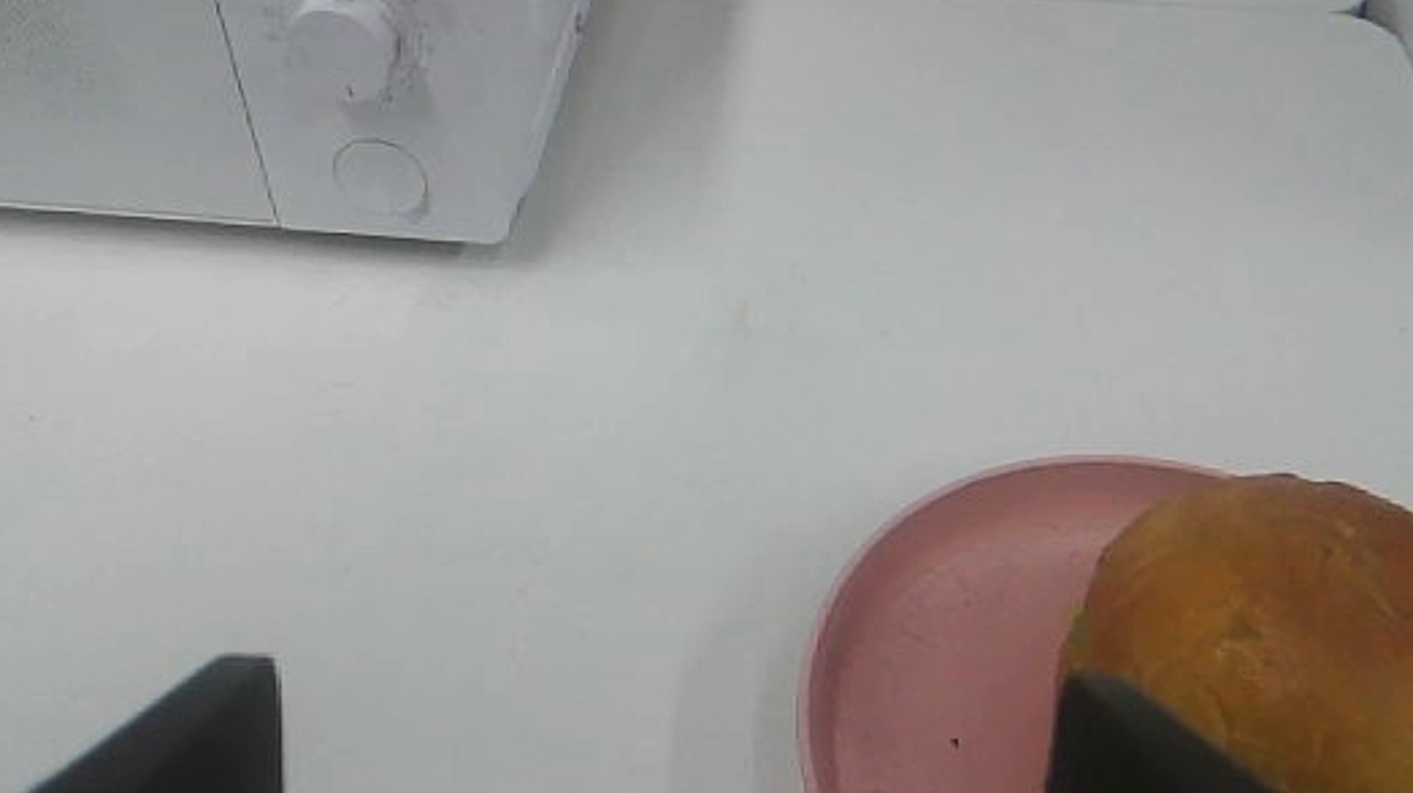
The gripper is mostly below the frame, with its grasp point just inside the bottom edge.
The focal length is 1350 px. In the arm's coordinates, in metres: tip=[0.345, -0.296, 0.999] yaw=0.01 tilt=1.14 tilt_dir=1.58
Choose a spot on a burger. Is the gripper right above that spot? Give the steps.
Burger: pixel (1306, 653)
Spot straight below the gripper: below the image
Offset right in the image ~ 0.140 m
Offset up in the image ~ 0.106 m
Image right, in the arm's axes = (cos(yaw), sin(yaw)) = (cos(0.01), sin(0.01)) = (1.000, 0.010)
Image up, in the arm's axes = (-sin(yaw), cos(yaw)) = (-0.010, 1.000)
Move = offset right * image right + offset up * image up = 0.140 * (1.000, 0.010) + 0.106 * (-0.010, 1.000) = (0.139, 0.107) m
Goal = tip + move = (0.345, -0.296) + (0.139, 0.107) = (0.484, -0.189) m
Distance to move = sqrt(0.139**2 + 0.107**2) = 0.175 m
Lined up (within 0.02 m)? 0.175 >= 0.02, so no
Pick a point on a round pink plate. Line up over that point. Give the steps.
Round pink plate: pixel (935, 715)
Spot straight below the gripper: below the image
Offset right in the image ~ 0.079 m
Offset up in the image ~ 0.149 m
Image right, in the arm's axes = (cos(yaw), sin(yaw)) = (cos(0.01), sin(0.01)) = (1.000, 0.010)
Image up, in the arm's axes = (-sin(yaw), cos(yaw)) = (-0.010, 1.000)
Move = offset right * image right + offset up * image up = 0.079 * (1.000, 0.010) + 0.149 * (-0.010, 1.000) = (0.078, 0.150) m
Goal = tip + move = (0.345, -0.296) + (0.078, 0.150) = (0.423, -0.146) m
Distance to move = sqrt(0.078**2 + 0.150**2) = 0.169 m
Already lined up (within 0.02 m)? 0.169 >= 0.02, so no
